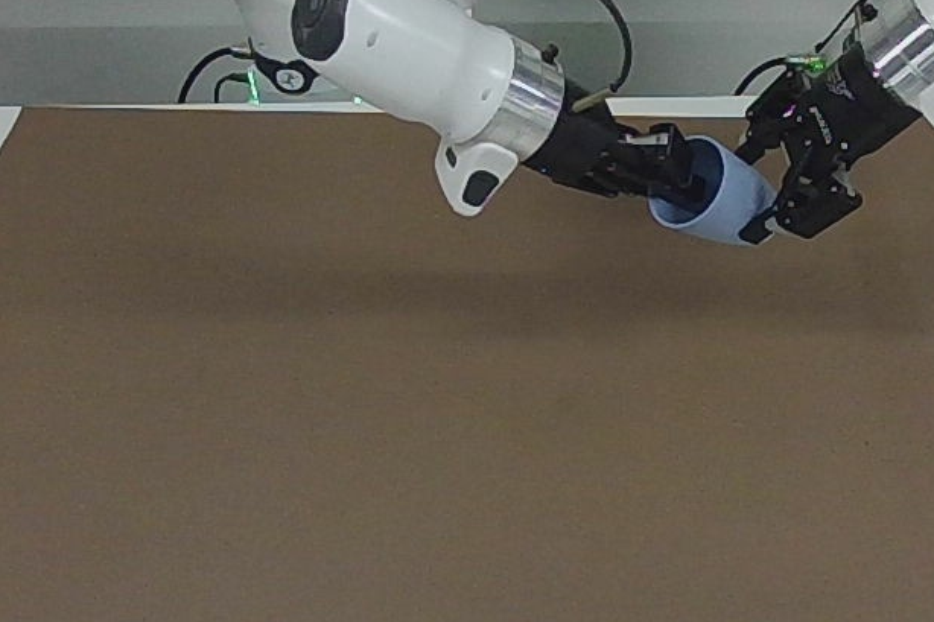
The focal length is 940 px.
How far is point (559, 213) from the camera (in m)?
1.14
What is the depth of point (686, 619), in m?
0.86
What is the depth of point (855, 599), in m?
0.88
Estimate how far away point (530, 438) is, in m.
0.97
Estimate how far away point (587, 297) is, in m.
1.07
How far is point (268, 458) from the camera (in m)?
0.95
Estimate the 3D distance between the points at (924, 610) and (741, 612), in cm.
17.0
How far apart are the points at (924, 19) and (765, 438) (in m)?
0.48
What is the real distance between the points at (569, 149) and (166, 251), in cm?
63.1
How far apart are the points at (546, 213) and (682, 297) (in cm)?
20.0
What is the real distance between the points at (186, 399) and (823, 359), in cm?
68.4
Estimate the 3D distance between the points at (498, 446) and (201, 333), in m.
0.36
